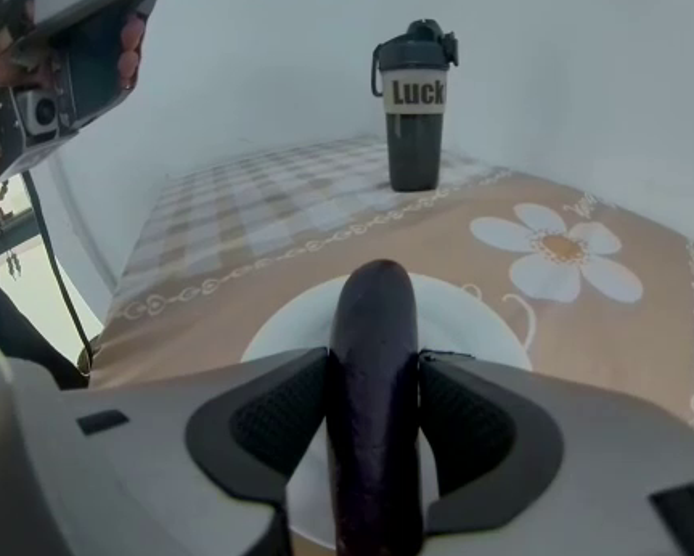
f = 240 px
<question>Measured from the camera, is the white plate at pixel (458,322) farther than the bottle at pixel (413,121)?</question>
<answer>No.</answer>
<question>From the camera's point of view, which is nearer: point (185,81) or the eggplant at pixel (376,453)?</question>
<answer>It looks like the eggplant at pixel (376,453) is nearer.</answer>
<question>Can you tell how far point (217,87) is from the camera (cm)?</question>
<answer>48.6 cm.</answer>
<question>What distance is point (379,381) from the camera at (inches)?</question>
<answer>4.1 in or so.</answer>
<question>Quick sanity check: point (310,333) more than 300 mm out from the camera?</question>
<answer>No.</answer>
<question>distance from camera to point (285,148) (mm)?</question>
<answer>The camera is 640 mm from point (285,148).</answer>
